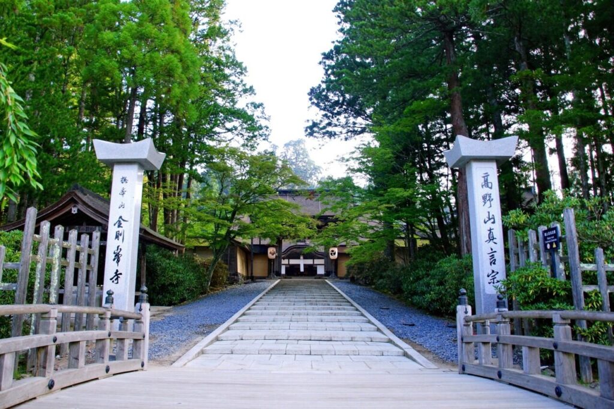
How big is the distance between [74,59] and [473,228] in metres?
11.8

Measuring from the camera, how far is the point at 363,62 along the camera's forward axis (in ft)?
60.0

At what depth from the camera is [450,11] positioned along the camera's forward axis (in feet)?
34.1

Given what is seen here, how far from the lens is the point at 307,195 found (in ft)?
53.5

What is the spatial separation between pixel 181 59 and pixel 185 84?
27.8 inches

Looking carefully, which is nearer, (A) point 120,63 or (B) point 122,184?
(B) point 122,184

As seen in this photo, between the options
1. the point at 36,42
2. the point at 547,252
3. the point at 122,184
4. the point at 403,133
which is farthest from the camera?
the point at 403,133

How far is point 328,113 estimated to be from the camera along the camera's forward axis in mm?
20625

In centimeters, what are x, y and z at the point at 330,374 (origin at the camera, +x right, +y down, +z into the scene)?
(29, 213, 525)

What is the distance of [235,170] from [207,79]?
366cm

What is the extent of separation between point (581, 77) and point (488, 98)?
4.05 m

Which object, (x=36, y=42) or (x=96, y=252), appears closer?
(x=96, y=252)

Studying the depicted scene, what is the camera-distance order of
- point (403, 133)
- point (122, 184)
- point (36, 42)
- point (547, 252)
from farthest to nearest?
1. point (403, 133)
2. point (36, 42)
3. point (122, 184)
4. point (547, 252)

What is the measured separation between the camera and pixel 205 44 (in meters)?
17.0

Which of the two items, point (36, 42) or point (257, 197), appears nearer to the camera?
point (36, 42)

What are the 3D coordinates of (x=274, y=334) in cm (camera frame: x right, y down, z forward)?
(-67, 266, 859)

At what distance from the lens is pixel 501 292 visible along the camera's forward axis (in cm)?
627

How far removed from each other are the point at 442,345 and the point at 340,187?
24.4ft

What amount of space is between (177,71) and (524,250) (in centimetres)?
974

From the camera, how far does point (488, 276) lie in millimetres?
6797

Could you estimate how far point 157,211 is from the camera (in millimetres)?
15383

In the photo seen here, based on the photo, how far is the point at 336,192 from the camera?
14195mm

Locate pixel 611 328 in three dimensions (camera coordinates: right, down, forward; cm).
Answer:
(370, 151, 508)
